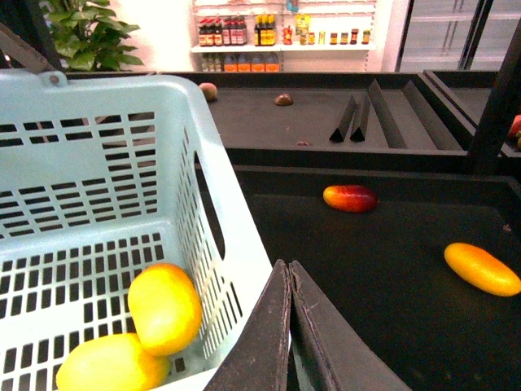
1. Estimate the red-yellow fruit located at (350, 198)'s real width, not how big it looks in the image.
2.6 inches
2. Along its longest axis, how long is the red-yellow fruit located at (350, 198)?
4.8 inches
3. So which is further, the red-yellow fruit located at (350, 198) or the mango located at (164, 306)?
The red-yellow fruit
4. I need the actual distance from the mango located at (164, 306) to the orange-yellow fruit located at (482, 270), not the on-screen one.
21.1 inches
5. Quick one: depth of the orange-yellow fruit located at (482, 270)?
21.8 inches
